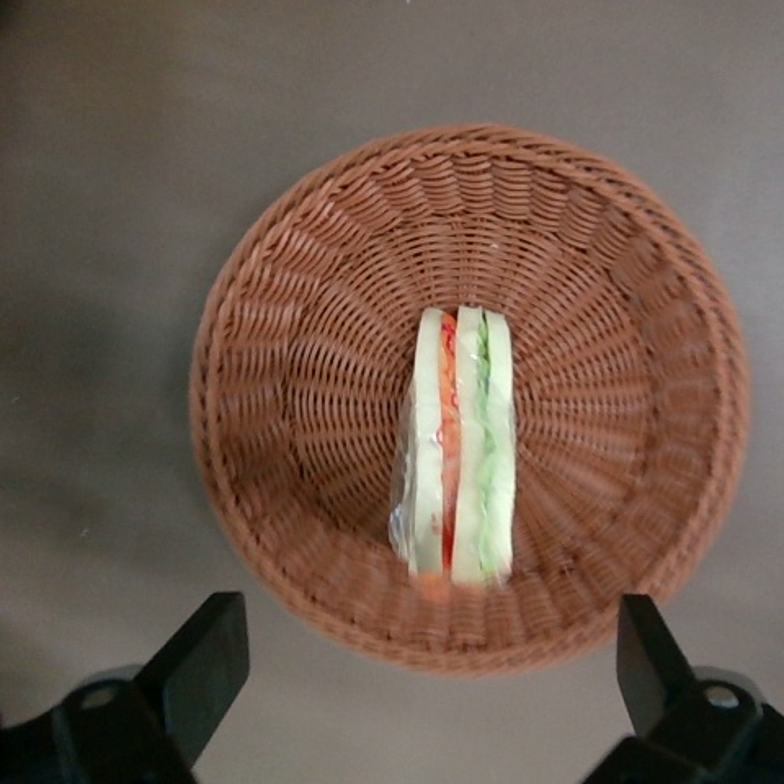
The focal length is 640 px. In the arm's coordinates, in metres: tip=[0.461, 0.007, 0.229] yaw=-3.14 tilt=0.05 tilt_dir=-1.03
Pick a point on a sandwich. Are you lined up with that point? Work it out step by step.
Sandwich: at (461, 445)
Where the gripper would land: (464, 477)
Gap right in the image ≈ -0.001 m
Gap up in the image ≈ 0.014 m
Image right, in the arm's axes = (cos(yaw), sin(yaw)) = (cos(-3.14), sin(-3.14)) = (-1.000, -0.002)
Image up, in the arm's axes = (-sin(yaw), cos(yaw)) = (0.002, -1.000)
Move = gap right · image right + gap up · image up = -0.001 · (-1.000, -0.002) + 0.014 · (0.002, -1.000) = (0.001, -0.014) m
Target = tip + move = (0.461, 0.007) + (0.001, -0.014) = (0.462, -0.007) m
Distance to move = √(0.001² + (-0.014)²) = 0.014 m
Lined up (within 0.02 m)? 0.014 < 0.02, so yes
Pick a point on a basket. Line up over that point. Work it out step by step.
Basket: at (285, 327)
Where the gripper would land: (464, 477)
Gap right in the image ≈ -0.107 m
Gap up in the image ≈ 0.070 m
Image right, in the arm's axes = (cos(yaw), sin(yaw)) = (cos(-3.14), sin(-3.14)) = (-1.000, -0.002)
Image up, in the arm's axes = (-sin(yaw), cos(yaw)) = (0.002, -1.000)
Move = gap right · image right + gap up · image up = -0.107 · (-1.000, -0.002) + 0.070 · (0.002, -1.000) = (0.107, -0.070) m
Target = tip + move = (0.461, 0.007) + (0.107, -0.070) = (0.568, -0.063) m
Distance to move = √(0.107² + (-0.070)²) = 0.128 m
Lined up already (within 0.02 m)? 0.128 ≥ 0.02, so no
